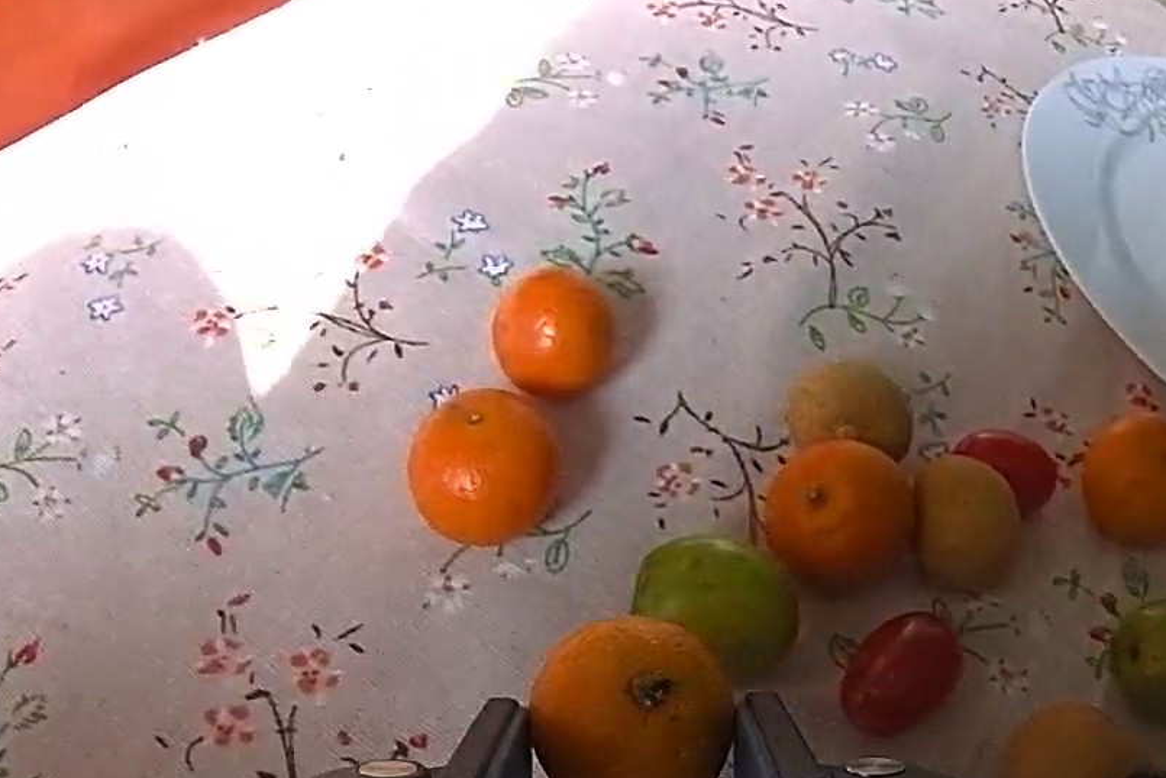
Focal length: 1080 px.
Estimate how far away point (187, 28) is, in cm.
33.2
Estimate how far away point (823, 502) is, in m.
0.22
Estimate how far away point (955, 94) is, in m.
0.35
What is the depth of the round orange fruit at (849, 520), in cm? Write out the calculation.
Actual span ≈ 3.2 cm
Opposite edges: (784, 465), (899, 562)
Span in the image = √((899 - 784)² + (562 - 465)²) = 150 px
Distance = focal length × actual span / span in the image = 1080 × 3.2 / 150 = 23.0 cm
